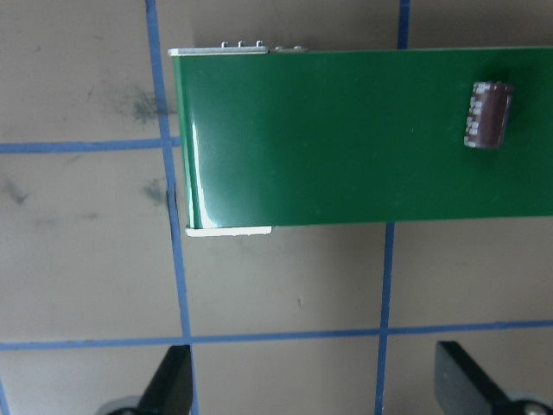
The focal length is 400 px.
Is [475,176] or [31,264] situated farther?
[31,264]

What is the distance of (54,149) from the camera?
1.372ft

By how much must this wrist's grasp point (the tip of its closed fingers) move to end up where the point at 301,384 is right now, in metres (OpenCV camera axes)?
(0.015, 0.173, 0.360)

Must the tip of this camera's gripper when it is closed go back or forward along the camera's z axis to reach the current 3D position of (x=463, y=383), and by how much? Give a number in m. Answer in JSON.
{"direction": "back", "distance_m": 0.039}

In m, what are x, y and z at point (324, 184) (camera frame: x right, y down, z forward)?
(0.040, -0.020, 0.365)

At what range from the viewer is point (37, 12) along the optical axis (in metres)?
0.378

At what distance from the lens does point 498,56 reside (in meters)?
0.336

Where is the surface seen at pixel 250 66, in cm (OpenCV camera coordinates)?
(-2.5, -11.7, 33.2)

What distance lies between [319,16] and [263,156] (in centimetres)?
15.2

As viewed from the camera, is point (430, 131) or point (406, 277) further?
point (406, 277)

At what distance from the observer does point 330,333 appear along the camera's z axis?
1.632 feet

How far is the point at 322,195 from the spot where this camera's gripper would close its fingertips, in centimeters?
22.0

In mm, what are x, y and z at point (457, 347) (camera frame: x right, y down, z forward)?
(61, 49, 138)

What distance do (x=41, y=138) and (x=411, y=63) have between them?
0.370m

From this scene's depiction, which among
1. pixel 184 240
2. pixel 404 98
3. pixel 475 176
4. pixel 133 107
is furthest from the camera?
pixel 184 240

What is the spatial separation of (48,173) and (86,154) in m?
0.048

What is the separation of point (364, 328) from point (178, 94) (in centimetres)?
34.8

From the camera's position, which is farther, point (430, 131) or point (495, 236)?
point (495, 236)

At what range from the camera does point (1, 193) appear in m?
0.431

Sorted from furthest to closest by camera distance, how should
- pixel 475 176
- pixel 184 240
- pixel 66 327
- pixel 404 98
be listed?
pixel 66 327 → pixel 184 240 → pixel 475 176 → pixel 404 98

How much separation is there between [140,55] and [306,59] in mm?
172

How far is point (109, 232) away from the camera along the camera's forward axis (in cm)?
44.9

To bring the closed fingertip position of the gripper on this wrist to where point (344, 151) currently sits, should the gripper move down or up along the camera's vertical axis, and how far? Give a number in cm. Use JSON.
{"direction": "up", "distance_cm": 10.8}

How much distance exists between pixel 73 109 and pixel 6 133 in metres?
0.076

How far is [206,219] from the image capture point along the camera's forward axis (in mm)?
369

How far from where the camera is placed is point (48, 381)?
1.670ft

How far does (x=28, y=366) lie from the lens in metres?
0.501
